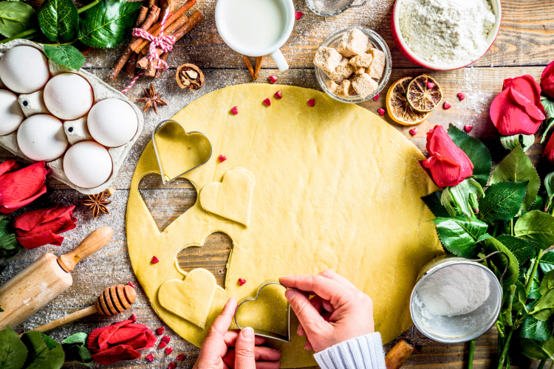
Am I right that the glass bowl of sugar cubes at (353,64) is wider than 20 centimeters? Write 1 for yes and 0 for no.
0
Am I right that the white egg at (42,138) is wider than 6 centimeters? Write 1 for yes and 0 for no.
0
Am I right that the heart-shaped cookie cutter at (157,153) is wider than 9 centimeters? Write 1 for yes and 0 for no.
0
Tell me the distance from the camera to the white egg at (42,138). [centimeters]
34.6 centimeters
